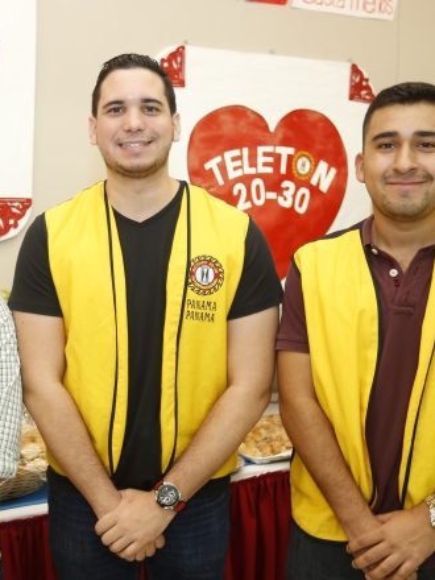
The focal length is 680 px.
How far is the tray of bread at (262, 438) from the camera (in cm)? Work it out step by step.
Edges: (239, 447), (292, 447)
Real size ≈ 20.0 cm
Size in the image = 292 - 239 = 53 px
Depth = focal length * real size / size in the image = 680 * 20.0 / 53 = 256.6 cm
